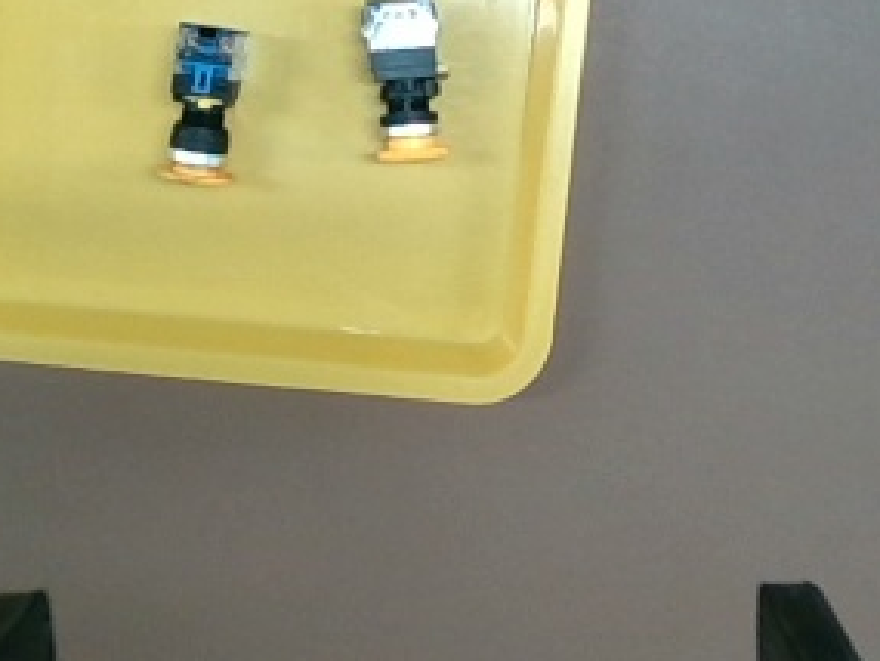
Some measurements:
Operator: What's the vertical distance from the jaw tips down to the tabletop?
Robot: approx. 45.1 cm
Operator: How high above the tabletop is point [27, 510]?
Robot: approx. 0.0 cm
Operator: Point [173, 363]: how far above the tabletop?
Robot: approx. 2.3 cm
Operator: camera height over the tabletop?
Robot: approx. 60.9 cm
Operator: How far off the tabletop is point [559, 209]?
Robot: approx. 2.3 cm
